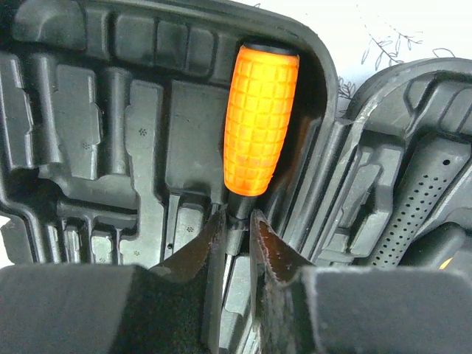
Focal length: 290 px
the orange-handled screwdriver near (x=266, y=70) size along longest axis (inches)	3.0
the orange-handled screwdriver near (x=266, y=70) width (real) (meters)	0.025
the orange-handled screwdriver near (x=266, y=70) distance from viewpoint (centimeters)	10.3
